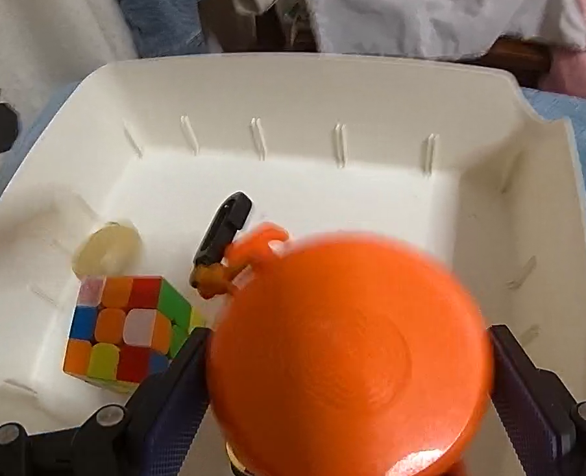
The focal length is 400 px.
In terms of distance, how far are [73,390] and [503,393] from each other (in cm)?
24.3

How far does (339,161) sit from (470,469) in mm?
205

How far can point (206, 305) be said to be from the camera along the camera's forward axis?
0.765 ft

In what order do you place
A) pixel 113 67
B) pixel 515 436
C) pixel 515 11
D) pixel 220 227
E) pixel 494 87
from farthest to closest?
pixel 515 11
pixel 113 67
pixel 494 87
pixel 220 227
pixel 515 436

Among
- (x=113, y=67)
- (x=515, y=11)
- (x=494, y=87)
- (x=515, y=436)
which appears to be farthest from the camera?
(x=515, y=11)

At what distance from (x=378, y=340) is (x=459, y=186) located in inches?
7.47

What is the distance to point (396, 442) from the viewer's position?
0.076 metres

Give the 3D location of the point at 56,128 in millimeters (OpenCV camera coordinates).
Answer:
(-165, -71, 233)

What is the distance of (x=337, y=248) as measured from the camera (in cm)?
9.7

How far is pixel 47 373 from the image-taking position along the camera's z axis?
22.6 centimetres

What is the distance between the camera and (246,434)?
8.3cm

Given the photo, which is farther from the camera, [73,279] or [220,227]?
[73,279]

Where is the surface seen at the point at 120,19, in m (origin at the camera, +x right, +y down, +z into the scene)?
(-0.275, -0.323, 0.502)

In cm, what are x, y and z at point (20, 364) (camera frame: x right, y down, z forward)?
(-18.8, 8.6, 21.6)

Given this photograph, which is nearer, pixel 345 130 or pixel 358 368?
pixel 358 368

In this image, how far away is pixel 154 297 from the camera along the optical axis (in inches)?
7.12

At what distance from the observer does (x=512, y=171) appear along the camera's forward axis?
0.219 meters

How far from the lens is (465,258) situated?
0.721 ft

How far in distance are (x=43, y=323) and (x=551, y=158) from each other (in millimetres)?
330

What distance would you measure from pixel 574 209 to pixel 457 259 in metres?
0.091

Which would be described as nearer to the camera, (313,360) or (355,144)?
(313,360)

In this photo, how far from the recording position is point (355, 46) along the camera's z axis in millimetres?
656
